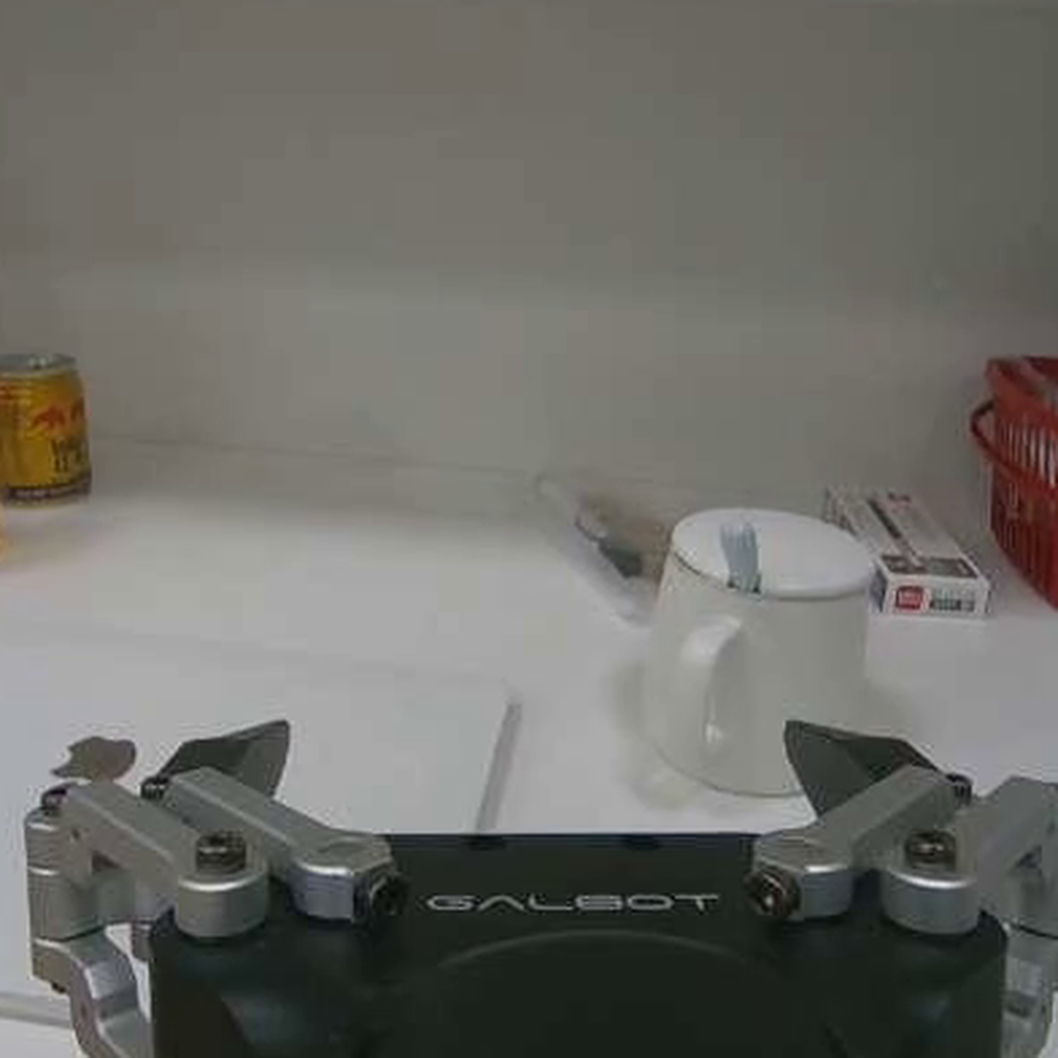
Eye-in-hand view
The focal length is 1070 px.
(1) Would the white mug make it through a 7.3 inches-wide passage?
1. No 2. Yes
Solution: 2
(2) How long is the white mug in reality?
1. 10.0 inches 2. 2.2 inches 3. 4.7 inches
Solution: 3
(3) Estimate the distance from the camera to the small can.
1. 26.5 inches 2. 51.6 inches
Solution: 1
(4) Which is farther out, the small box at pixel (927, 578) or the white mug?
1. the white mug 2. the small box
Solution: 2
